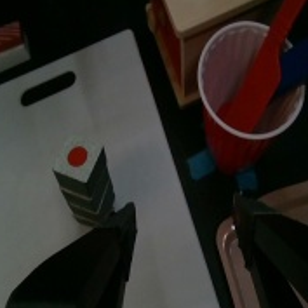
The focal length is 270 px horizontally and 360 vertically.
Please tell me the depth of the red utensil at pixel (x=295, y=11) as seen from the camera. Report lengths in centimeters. Its depth is about 24.9 centimeters.
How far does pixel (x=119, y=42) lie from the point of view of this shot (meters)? Depth: 0.452 meters.
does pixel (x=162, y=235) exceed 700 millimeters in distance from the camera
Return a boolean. False
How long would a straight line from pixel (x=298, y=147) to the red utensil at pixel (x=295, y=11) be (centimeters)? approx 15.4 centimeters
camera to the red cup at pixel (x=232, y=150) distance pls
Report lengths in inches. 11.0 inches or so.
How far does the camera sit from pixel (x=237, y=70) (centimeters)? The camera is 32.5 centimeters from pixel (x=237, y=70).
